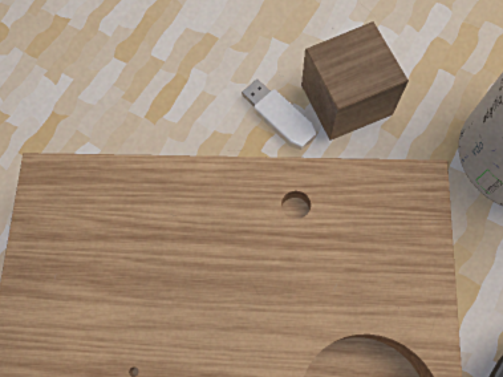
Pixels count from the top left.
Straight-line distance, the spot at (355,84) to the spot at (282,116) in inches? 1.8 inches
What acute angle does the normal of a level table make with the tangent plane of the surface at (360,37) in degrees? 90 deg
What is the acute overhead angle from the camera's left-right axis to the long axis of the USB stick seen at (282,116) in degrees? 47 deg
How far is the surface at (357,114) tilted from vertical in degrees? 0 deg
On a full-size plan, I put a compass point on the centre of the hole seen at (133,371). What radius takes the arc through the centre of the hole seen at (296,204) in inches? 3.9 inches
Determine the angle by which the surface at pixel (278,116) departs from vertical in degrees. 89 deg
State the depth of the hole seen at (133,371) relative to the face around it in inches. 0.3 inches
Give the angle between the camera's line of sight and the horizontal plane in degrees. 71 deg
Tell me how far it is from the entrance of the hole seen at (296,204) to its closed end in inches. 0.4 inches
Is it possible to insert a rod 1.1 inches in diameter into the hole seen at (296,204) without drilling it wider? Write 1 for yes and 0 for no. 0
